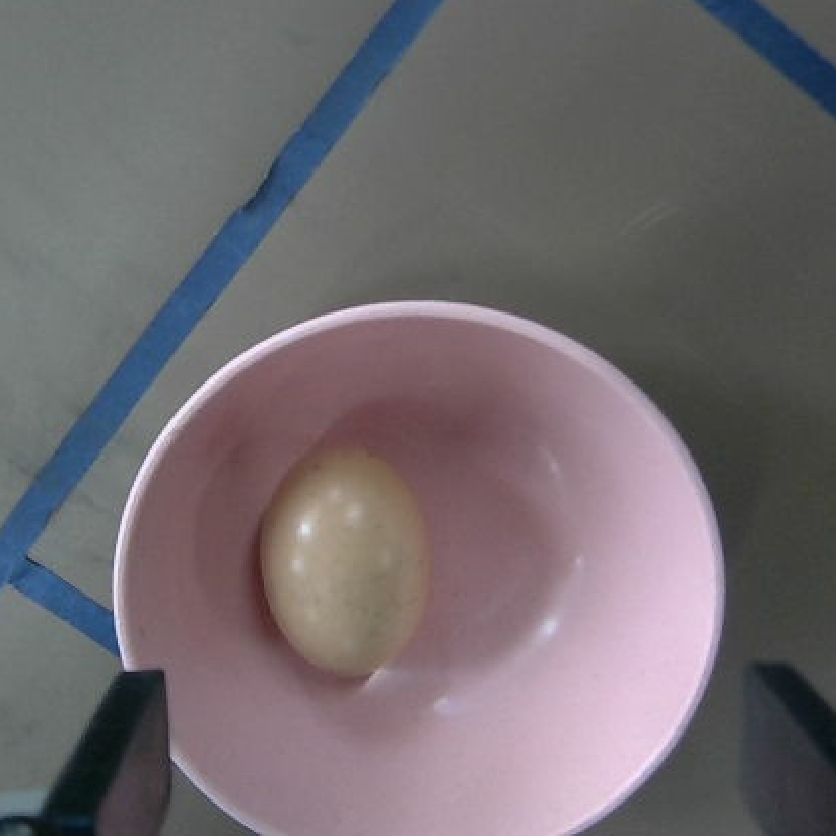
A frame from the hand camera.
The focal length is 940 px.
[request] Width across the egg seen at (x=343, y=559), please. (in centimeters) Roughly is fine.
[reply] 4 centimeters
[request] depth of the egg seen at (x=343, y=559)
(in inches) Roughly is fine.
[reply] 9 inches
